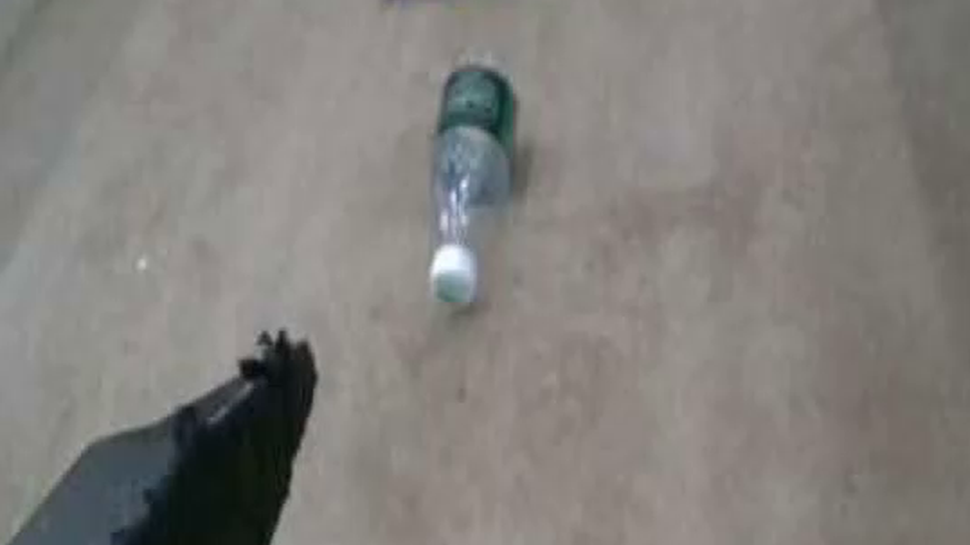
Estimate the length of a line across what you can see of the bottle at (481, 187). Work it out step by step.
True size: about 5.8 cm
Opposite edges: (432, 184), (509, 189)
Size in the image = sqrt((509 - 432)^2 + (189 - 184)^2) = 77 px
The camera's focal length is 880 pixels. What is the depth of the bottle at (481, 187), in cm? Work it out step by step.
Depth = focal length * true size / size in the image = 880 * 5.8 / 77 = 66.3 cm
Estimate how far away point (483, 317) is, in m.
0.61
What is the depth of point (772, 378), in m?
0.53
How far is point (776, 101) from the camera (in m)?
0.66
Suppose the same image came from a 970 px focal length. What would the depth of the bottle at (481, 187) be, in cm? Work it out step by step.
Depth = focal length * true size / size in the image = 970 * 5.8 / 77 = 73.1 cm
